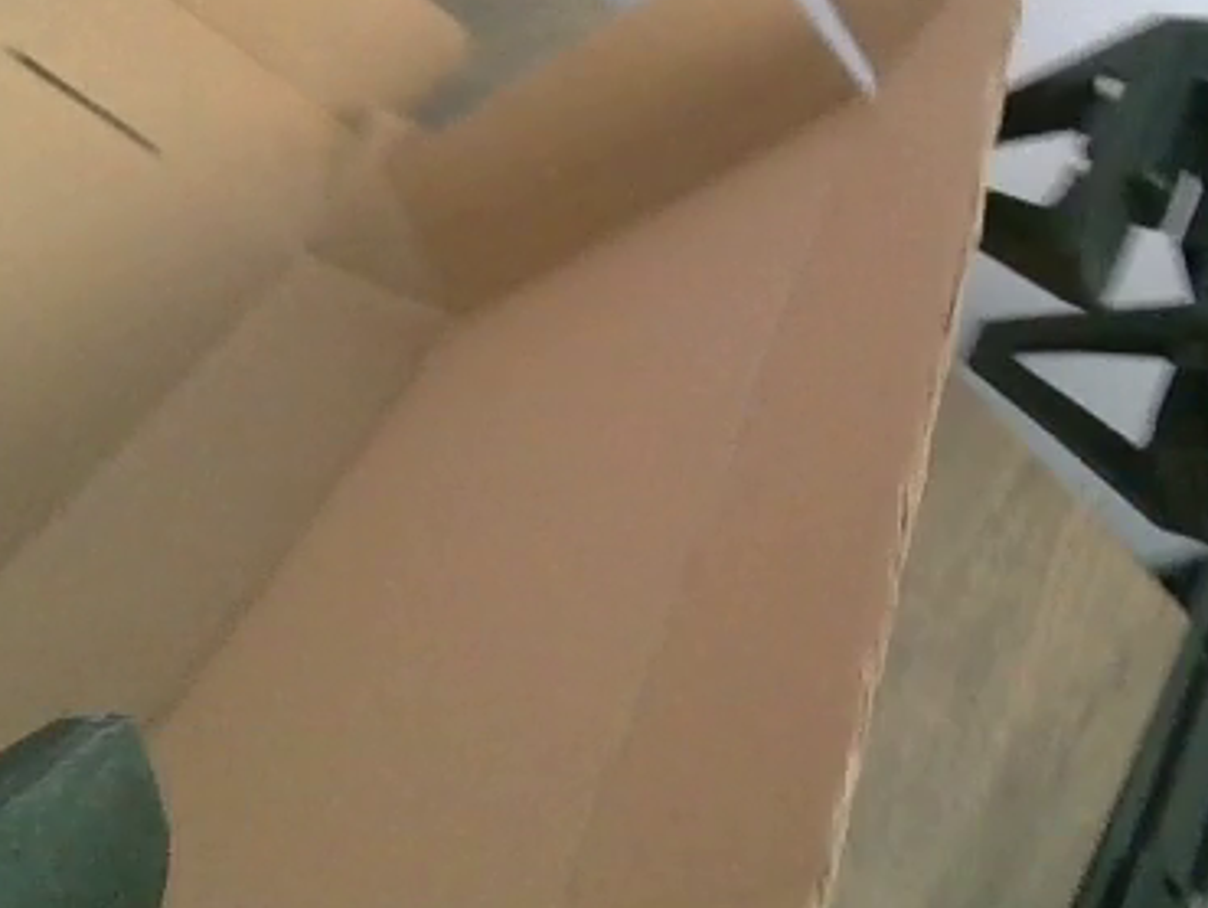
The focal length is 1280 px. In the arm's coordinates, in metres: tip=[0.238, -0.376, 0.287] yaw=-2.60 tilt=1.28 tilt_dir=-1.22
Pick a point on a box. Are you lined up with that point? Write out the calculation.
Box: at (458, 475)
Spot straight below the gripper: below the picture
Gap right in the picture ~ 0.034 m
Gap up in the picture ~ 0.172 m
Picture right, in the arm's axes = (cos(yaw), sin(yaw)) = (cos(-2.60), sin(-2.60)) = (-0.857, -0.516)
Picture up, in the arm's axes = (-sin(yaw), cos(yaw)) = (0.516, -0.857)
Move = gap right * picture right + gap up * picture up = 0.034 * (-0.857, -0.516) + 0.172 * (0.516, -0.857) = (0.060, -0.165) m
Target = tip + move = (0.238, -0.376) + (0.060, -0.165) = (0.298, -0.541) m
Length of the move = sqrt(0.060**2 + (-0.165)**2) = 0.176 m
Lined up (within 0.02 m)? 0.176 >= 0.02, so no
